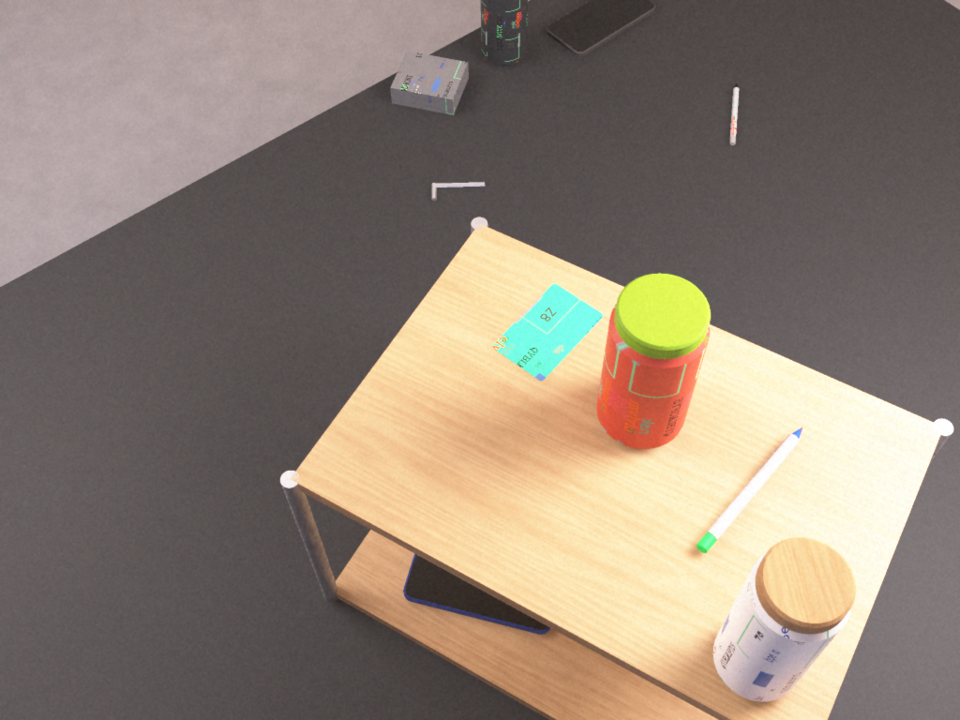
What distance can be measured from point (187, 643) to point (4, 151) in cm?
168.6

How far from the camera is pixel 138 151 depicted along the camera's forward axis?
234.4 cm

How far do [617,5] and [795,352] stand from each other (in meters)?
0.588

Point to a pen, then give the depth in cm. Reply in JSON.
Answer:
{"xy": [734, 115], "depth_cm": 137.8}

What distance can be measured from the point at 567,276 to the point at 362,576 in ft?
1.165

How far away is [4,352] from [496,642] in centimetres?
64.1

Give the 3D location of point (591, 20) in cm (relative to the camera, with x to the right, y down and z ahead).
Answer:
(15.2, -46.4, 147.7)

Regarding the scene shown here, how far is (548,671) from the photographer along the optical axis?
993mm

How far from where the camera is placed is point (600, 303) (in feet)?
3.032

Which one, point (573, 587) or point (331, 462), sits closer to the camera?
point (573, 587)

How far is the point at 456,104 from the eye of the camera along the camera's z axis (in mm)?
1394

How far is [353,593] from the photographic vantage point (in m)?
1.035

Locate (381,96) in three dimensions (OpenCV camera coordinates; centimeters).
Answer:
(-12.9, -34.5, 141.6)

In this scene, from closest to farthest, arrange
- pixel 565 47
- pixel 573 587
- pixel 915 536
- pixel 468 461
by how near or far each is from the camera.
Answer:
pixel 573 587, pixel 468 461, pixel 915 536, pixel 565 47

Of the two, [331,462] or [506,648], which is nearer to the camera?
[331,462]

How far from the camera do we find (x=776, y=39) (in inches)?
57.61

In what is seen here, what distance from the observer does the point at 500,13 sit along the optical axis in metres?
1.365

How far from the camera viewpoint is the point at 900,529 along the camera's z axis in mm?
809
